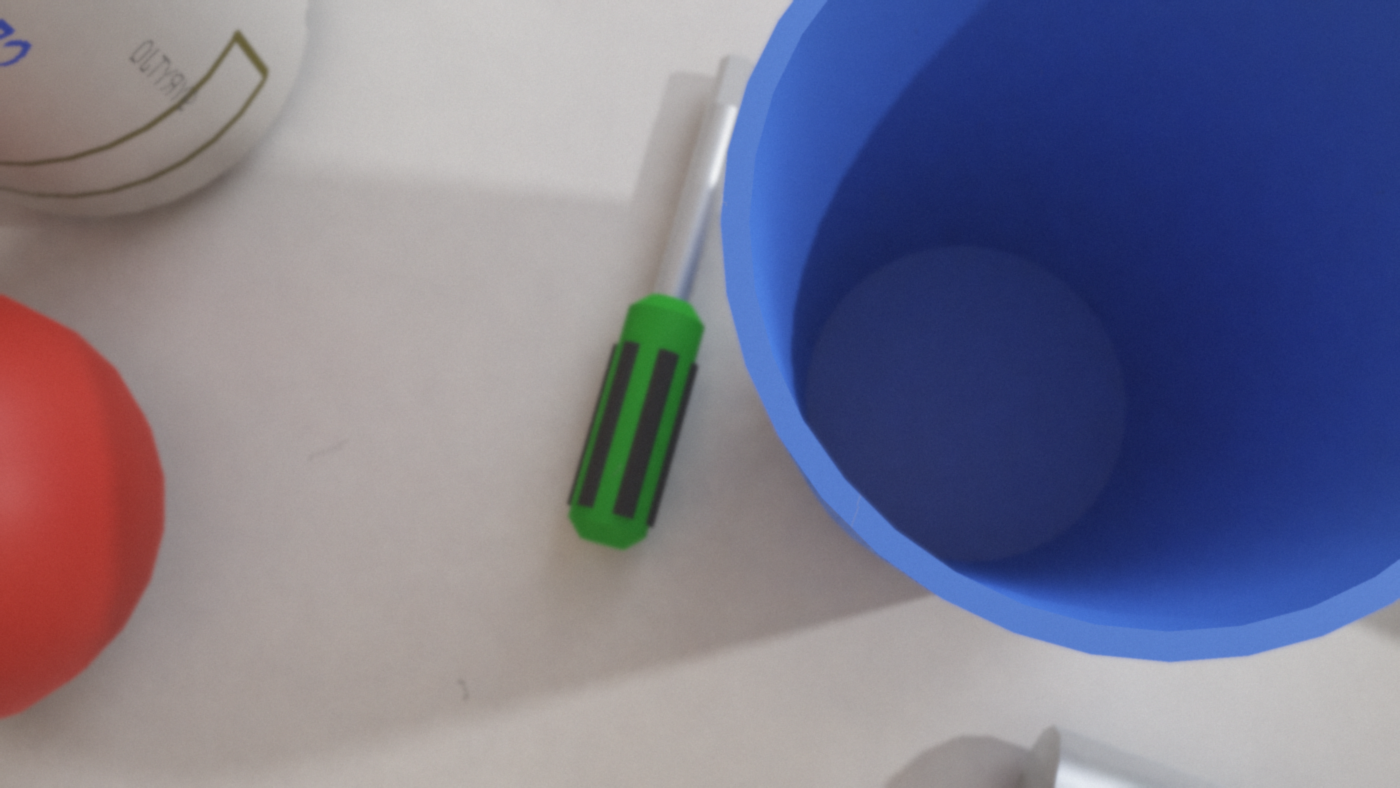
**Find the distance between the cup seen at (1086, 305) and the camera. A rough figure will do. Tell me briefly.**
10 inches or so.

**If you measured straight from the screwdriver seen at (656, 351) to the cup seen at (1086, 305) with a ruler, what would you get? A rough figure will do. Tell me briefly.**
Best guess: 3 inches.

**Would point (230, 203) be more than 5 inches from the camera in this shot? (Y/N)**
Y

**Is it point (1226, 111) or the screwdriver seen at (656, 351) that's farther from the camera? Answer in a sentence.**
The screwdriver seen at (656, 351) is further.

